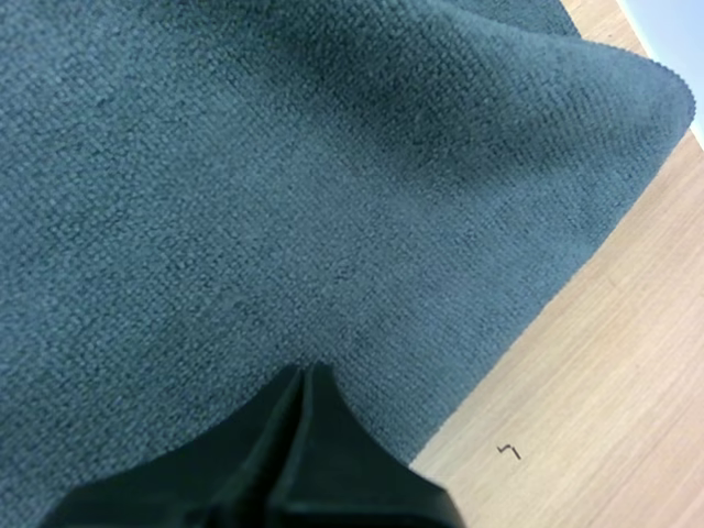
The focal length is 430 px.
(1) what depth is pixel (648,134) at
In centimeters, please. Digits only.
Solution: 13.8
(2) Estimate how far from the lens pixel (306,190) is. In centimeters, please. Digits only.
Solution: 11.8
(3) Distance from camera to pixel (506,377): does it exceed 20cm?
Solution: No
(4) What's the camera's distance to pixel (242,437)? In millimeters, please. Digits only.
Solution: 72
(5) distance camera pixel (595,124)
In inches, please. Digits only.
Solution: 5.2
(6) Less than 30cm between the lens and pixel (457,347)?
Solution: Yes
